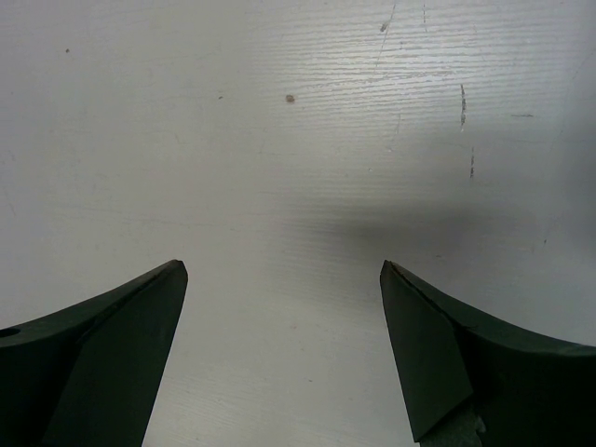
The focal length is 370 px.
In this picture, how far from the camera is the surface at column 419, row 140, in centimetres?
23.0 cm.

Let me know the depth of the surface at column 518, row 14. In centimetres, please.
19.4 cm.

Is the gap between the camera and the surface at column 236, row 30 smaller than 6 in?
No.

